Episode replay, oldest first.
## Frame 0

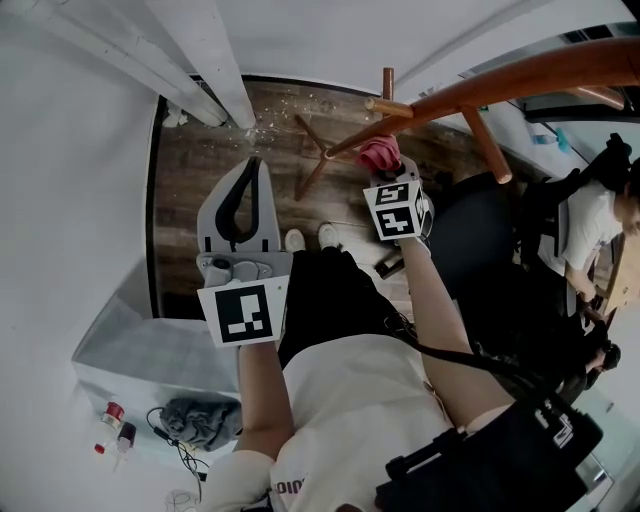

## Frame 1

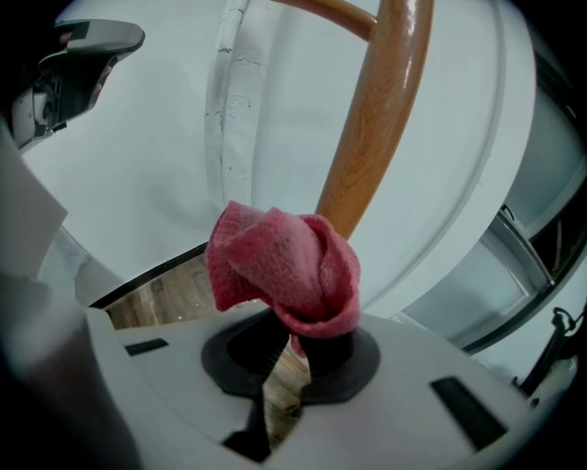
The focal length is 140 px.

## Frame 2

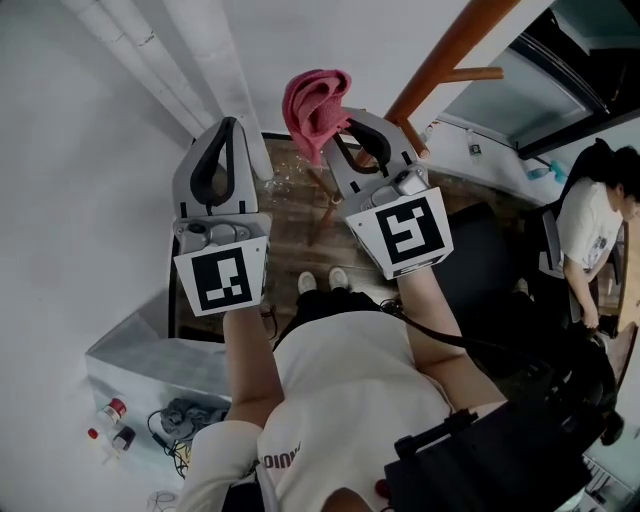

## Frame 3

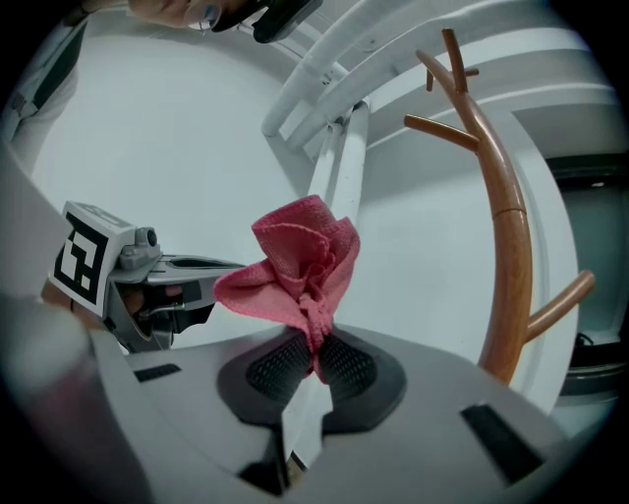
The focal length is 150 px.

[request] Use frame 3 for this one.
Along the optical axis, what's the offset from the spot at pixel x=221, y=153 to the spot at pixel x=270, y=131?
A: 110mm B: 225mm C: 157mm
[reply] A
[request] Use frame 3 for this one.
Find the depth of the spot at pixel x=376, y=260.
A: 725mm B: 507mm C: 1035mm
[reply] B
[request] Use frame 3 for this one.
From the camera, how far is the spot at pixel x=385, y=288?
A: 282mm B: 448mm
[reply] B
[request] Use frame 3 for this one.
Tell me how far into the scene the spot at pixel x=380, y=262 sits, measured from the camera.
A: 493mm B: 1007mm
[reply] A
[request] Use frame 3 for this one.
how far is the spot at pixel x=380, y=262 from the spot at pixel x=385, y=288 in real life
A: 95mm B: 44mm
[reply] A
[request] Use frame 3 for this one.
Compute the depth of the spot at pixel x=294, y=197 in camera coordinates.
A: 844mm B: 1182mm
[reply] A
